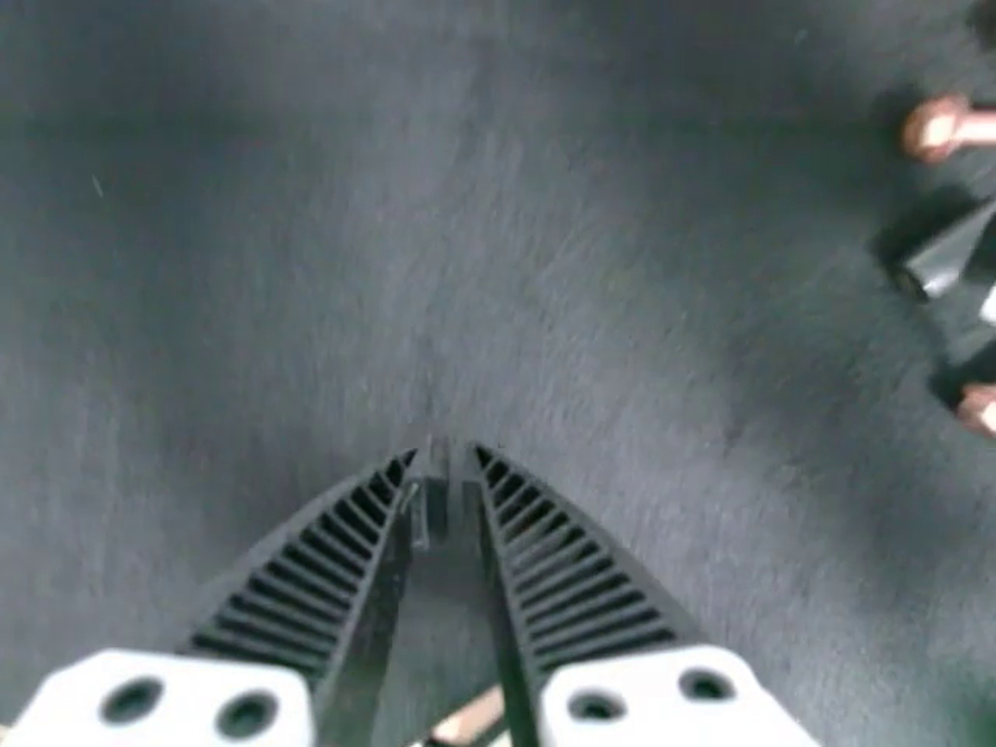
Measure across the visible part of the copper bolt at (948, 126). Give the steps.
Actual size ≈ 1.6 cm
Edge pixels: (940, 98), (956, 149)
Size in pixels = √((956 − 940)² + (149 − 98)²) = 53 px
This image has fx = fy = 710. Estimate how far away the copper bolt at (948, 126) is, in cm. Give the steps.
Distance = focal length × actual size ÷ size in pixels = 710 × 1.6 ÷ 53 = 21.4 cm
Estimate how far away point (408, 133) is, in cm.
23.7
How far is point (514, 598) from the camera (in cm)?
9.2
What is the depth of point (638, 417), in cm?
24.4
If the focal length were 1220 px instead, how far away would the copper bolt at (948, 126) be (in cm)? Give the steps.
Distance = focal length × actual size ÷ size in pixels = 1220 × 1.6 ÷ 53 = 36.8 cm
